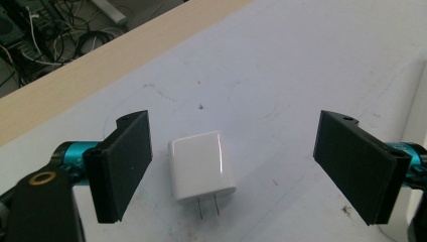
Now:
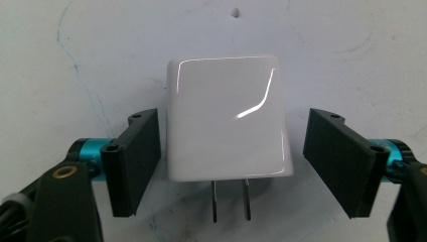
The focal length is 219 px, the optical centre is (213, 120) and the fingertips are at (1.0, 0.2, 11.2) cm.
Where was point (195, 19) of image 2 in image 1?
[178, 114]
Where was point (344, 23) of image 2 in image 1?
[261, 102]
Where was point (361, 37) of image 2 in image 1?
[271, 108]
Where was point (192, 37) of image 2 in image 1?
[178, 124]
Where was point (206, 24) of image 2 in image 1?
[185, 116]
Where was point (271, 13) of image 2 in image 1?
[220, 103]
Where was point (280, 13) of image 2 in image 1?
[225, 102]
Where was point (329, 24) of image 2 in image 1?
[253, 104]
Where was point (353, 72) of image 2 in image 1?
[269, 127]
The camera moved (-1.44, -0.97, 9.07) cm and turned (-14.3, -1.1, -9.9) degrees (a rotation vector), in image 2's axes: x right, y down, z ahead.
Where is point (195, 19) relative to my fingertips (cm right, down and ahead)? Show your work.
In image 1: (178, 114)
Lens distortion: small
Without the rotation = (178, 114) rotated by (14.3, 1.1, 9.9) degrees = (187, 52)
Shift in y = 52 - 19 = 33 px
Pixels from centre = 52 - 120 = -68 px
Depth = (focal length * move down - pixels from centre * move ahead) / shift = (219 * (-0.97) - (-68) * 9.07) / 33 = (-212.43 - (-616.76)) / 33 = 404.33 / 33 = 12.3 cm
Right of the camera = (x - centre x) * depth / focal length = (195 - 213) * 12.3 / 219 = -1.0 cm
Down from the camera = (y - centre y) * depth / focal length = (19 - 120) * 12.3 / 219 = -5.7 cm
Offset = (right, down, depth) - fingertips = (-1.0, -5.7, 12.3) - (1.0, 0.2, 11.2) = (-2.0, -5.9, 1.1) cm
Between the fingers? no
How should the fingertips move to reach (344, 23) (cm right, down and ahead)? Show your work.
In image 1: (261, 102)
Lens distortion: small
Without the rotation = (261, 102) rotated by (14.3, 1.1, 9.9) degrees = (275, 54)
Shift in x = 275 - 344 = -69 px
Pixels from centre = 275 - 213 = 62 px
Depth = (focal length * move right - pixels from centre * move ahead) / shift = (219 * (-1.44) - 62 * 9.07) / (-69) = (-315.36 - 562.34) / (-69) = -877.7 / (-69) = 12.7 cm
Right of the camera = (x - centre x) * depth / focal length = (344 - 213) * 12.7 / 219 = 7.6 cm
Down from the camera = (y - centre y) * depth / focal length = (23 - 120) * 12.7 / 219 = -5.6 cm
Offset = (right, down, depth) - fingertips = (7.6, -5.6, 12.7) - (1.0, 0.2, 11.2) = (6.6, -5.8, 1.5) cm
Between the fingers? no
